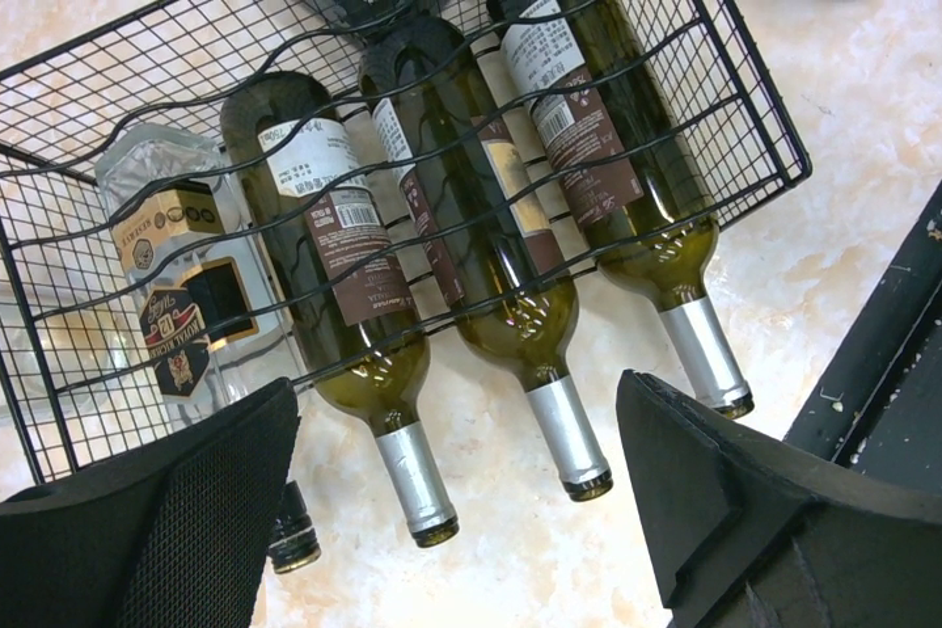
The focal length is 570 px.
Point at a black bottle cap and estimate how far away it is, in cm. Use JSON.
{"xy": [294, 544], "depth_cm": 32.7}
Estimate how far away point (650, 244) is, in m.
0.309
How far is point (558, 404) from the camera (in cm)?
32.0
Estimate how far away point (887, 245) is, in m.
0.364
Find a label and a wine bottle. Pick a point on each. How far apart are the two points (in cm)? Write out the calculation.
Label: at (170, 320), depth ≈ 32.7 cm
Wine bottle: at (488, 258), depth ≈ 31.2 cm
Difference in the image plane ≈ 18.7 cm
Depth difference = 32.7 - 31.2 = 1.5 cm
Straight-line distance = √(difference in the image plane² + depth difference²) = √(18.7² + 1.5²) = 18.8 cm
